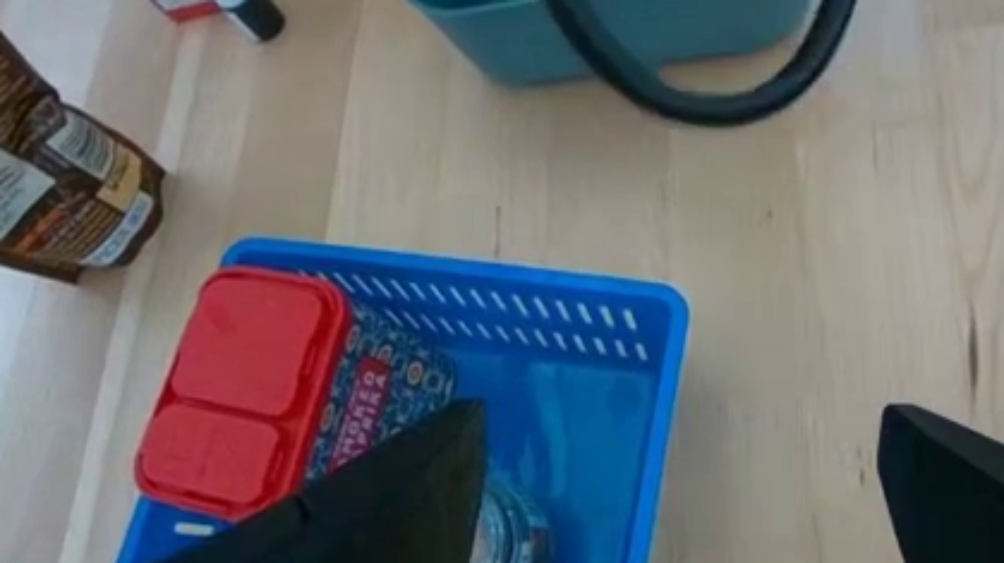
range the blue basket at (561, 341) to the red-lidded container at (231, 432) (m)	0.102
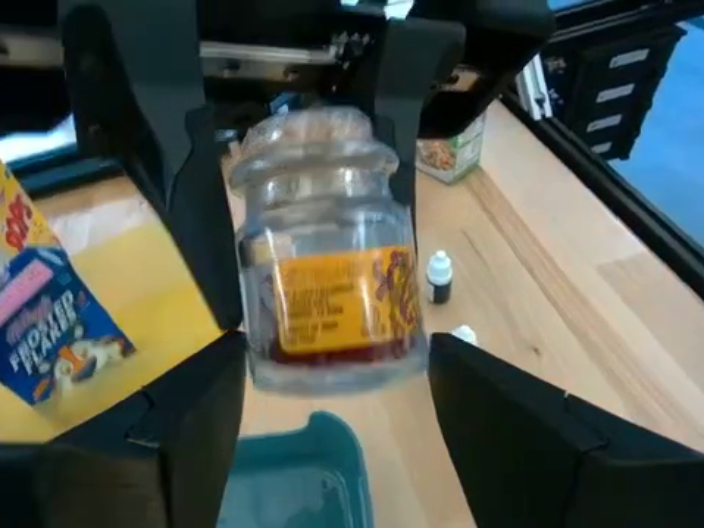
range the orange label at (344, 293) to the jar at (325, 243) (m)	0.011
